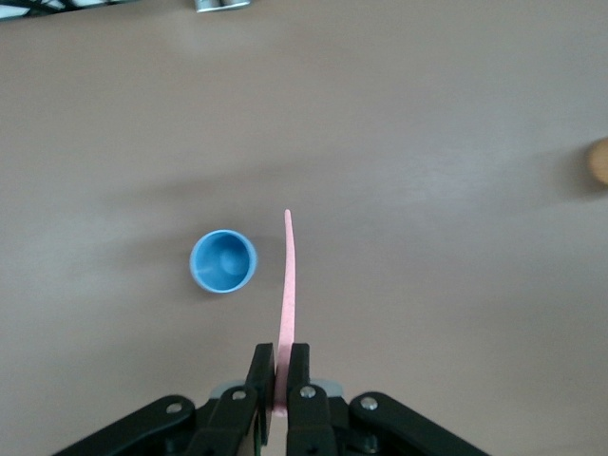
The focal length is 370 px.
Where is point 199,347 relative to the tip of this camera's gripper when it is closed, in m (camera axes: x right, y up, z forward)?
(-0.153, -0.119, 0.394)

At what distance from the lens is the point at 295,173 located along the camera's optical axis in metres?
0.57

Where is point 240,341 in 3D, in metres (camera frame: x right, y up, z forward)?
(-0.100, -0.171, 0.559)

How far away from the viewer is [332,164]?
22.49 inches

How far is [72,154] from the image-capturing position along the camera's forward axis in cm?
56.9

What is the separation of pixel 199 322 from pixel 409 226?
354mm

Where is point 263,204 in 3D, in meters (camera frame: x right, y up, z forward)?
(-0.066, 0.038, 0.568)

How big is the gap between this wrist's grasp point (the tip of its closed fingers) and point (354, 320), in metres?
0.41

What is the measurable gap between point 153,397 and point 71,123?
442mm

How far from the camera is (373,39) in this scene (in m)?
0.58

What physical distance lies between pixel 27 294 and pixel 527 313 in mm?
772

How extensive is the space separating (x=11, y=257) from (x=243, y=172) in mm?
381

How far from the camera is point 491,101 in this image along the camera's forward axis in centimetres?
57.7

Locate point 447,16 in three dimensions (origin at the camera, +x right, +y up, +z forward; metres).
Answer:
(0.226, 0.341, 0.583)

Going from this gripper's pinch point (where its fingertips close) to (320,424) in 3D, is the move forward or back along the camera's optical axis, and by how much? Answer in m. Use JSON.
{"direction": "back", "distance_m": 0.067}

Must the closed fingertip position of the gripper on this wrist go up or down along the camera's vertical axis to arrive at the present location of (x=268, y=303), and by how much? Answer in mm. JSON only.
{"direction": "down", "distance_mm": 53}

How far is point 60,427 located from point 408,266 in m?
0.58

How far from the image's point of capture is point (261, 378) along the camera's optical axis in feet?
0.42

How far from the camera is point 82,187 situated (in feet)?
1.86

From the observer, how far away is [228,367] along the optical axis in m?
0.56

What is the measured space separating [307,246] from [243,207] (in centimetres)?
11.5

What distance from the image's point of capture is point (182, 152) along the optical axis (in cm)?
57.0
